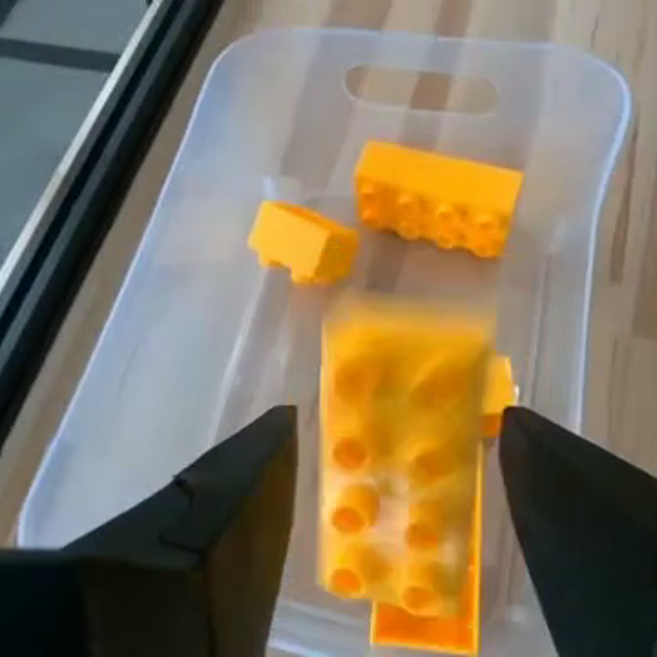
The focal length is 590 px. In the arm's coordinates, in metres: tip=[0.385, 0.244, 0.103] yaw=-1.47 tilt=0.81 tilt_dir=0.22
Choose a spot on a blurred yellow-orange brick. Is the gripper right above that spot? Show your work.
Blurred yellow-orange brick: pixel (398, 464)
Where the gripper would land: (410, 444)
Offset right in the image ~ -0.002 m
Offset up in the image ~ -0.003 m
Image right, in the arm's axes = (cos(yaw), sin(yaw)) = (cos(-1.47), sin(-1.47)) = (0.101, -0.995)
Image up, in the arm's axes = (-sin(yaw), cos(yaw)) = (0.995, 0.101)
Move = offset right * image right + offset up * image up = -0.002 * (0.101, -0.995) + (-0.003) * (0.995, 0.101) = (-0.003, 0.002) m
New position = tip + move = (0.385, 0.244) + (-0.003, 0.002) = (0.382, 0.246) m
Length of the move = sqrt((-0.003)**2 + 0.002**2) = 0.004 m
Lined up (within 0.02 m)? 0.004 < 0.02, so yes
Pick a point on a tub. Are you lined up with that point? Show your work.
Tub: pixel (132, 395)
Where the gripper would land: (410, 444)
Offset right in the image ~ -0.117 m
Offset up in the image ~ 0.054 m
Image right, in the arm's axes = (cos(yaw), sin(yaw)) = (cos(-1.47), sin(-1.47)) = (0.101, -0.995)
Image up, in the arm's axes = (-sin(yaw), cos(yaw)) = (0.995, 0.101)
Move = offset right * image right + offset up * image up = -0.117 * (0.101, -0.995) + 0.054 * (0.995, 0.101) = (0.042, 0.122) m
New position = tip + move = (0.385, 0.244) + (0.042, 0.122) = (0.427, 0.366) m
Length of the move = sqrt(0.042**2 + 0.122**2) = 0.129 m
Lined up (within 0.02 m)? 0.129 >= 0.02, so no
